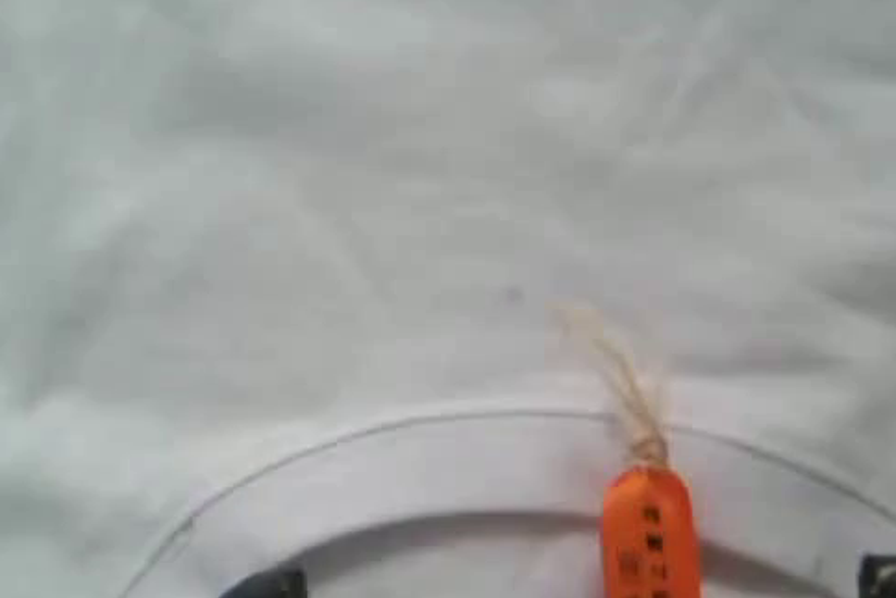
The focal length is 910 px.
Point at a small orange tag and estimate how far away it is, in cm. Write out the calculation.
Pixel: (650, 537)
Endpoints: (606, 595), (700, 592)
Size in pixels = sqrt((700 - 606)**2 + (595 - 592)**2) = 94 px
Physical size ~ 1.6 cm
Depth = focal length * physical size / size in pixels = 910 * 1.6 / 94 = 15.5 cm
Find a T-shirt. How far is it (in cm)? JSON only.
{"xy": [291, 219], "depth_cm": 17.3}
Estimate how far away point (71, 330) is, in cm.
18.0
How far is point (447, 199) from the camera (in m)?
0.168
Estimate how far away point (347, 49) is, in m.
0.169
